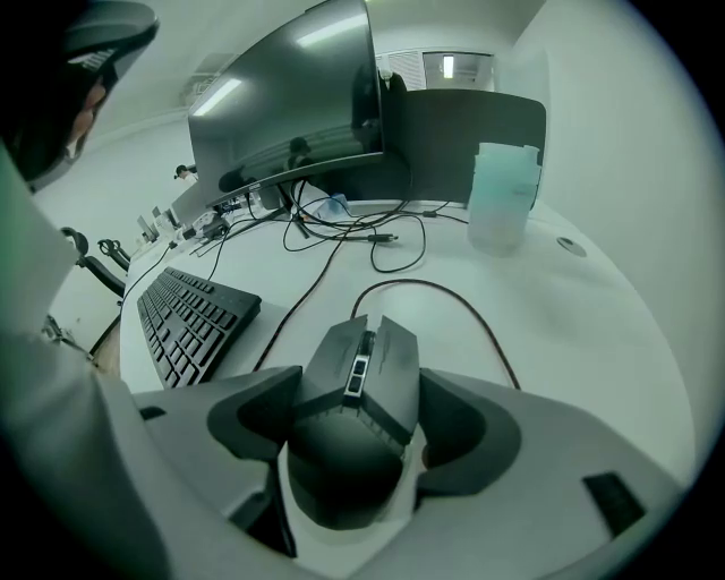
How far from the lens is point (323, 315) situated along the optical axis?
164 millimetres

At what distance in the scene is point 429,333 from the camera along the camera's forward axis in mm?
134

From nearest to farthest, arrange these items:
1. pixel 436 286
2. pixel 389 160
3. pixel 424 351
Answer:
1. pixel 424 351
2. pixel 436 286
3. pixel 389 160

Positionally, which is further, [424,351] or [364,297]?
[364,297]

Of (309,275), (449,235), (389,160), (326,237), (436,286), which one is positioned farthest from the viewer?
(389,160)

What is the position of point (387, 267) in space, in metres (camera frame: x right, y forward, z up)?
(0.031, 0.205, 0.024)

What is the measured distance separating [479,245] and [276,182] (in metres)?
0.398

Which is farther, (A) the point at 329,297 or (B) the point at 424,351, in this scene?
(A) the point at 329,297

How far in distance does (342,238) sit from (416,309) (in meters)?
0.173

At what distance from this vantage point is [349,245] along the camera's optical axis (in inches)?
10.24

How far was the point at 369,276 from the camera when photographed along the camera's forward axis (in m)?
0.197

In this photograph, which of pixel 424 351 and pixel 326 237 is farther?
pixel 326 237

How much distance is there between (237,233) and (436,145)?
0.554 metres

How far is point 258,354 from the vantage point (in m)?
0.139

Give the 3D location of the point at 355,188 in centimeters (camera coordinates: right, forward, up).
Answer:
(-1.9, 40.3, 25.3)

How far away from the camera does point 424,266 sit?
0.644 feet

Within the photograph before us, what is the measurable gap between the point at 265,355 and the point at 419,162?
16.70 inches

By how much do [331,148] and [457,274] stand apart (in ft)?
0.926

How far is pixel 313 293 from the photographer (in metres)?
0.189

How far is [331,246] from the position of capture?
0.264 metres

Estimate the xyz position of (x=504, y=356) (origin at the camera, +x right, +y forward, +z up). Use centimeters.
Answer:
(10.7, 10.1, -5.2)

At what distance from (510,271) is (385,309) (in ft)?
0.532

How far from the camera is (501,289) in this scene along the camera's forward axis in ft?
0.496
